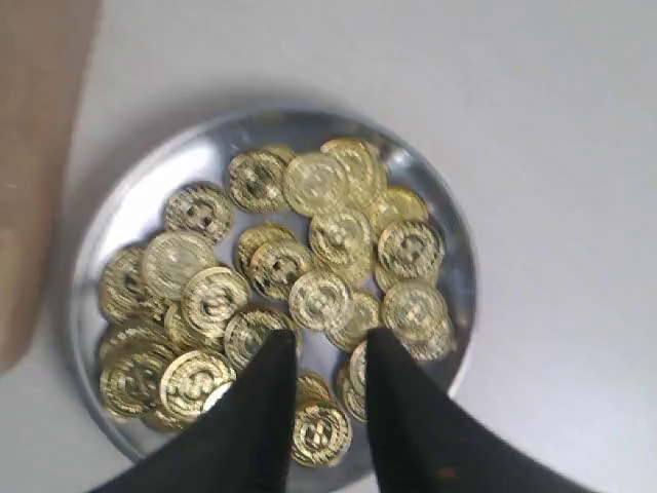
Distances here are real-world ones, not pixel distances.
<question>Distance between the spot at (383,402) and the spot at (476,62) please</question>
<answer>254 mm.</answer>
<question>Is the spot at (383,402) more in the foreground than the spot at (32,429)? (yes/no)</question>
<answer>Yes.</answer>
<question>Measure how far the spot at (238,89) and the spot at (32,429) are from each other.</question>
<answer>195 mm.</answer>
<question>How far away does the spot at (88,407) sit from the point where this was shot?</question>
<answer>239 mm.</answer>
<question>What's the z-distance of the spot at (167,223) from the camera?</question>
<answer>254 mm.</answer>
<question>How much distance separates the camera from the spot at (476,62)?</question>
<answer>293 mm.</answer>
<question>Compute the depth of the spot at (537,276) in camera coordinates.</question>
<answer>298 mm.</answer>
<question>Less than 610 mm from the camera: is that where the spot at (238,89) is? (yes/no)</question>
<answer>Yes.</answer>
